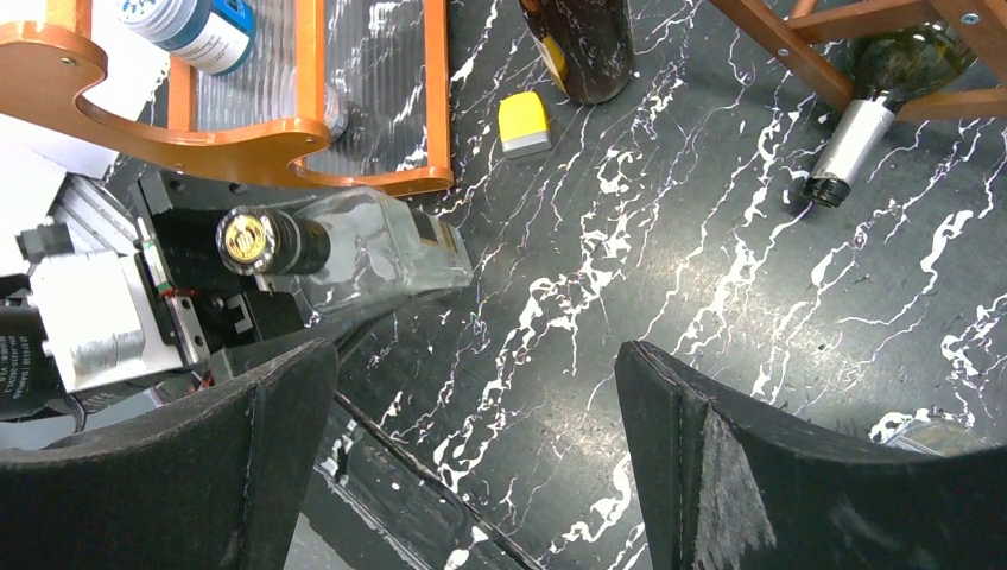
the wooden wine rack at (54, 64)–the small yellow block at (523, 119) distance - 32.3 cm
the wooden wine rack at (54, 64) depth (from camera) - 25.8 cm
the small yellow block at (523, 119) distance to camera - 46.5 cm
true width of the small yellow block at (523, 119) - 4.3 cm
